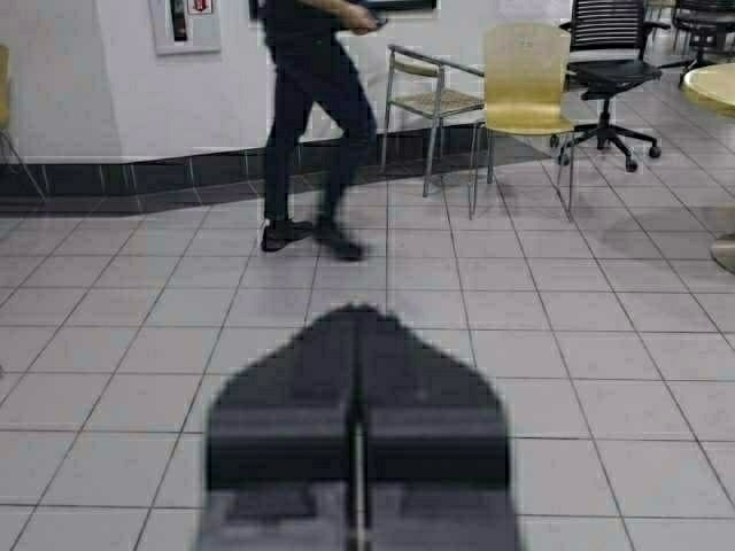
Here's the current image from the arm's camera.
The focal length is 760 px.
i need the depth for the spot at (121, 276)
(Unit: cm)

278.0 cm

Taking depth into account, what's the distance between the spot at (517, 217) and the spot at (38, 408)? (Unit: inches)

77.4 in

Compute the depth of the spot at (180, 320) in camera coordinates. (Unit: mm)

2502 mm

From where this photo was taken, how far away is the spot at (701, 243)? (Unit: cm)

292.8 cm

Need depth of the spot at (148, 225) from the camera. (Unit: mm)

3144 mm

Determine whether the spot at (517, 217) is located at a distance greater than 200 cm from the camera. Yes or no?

yes

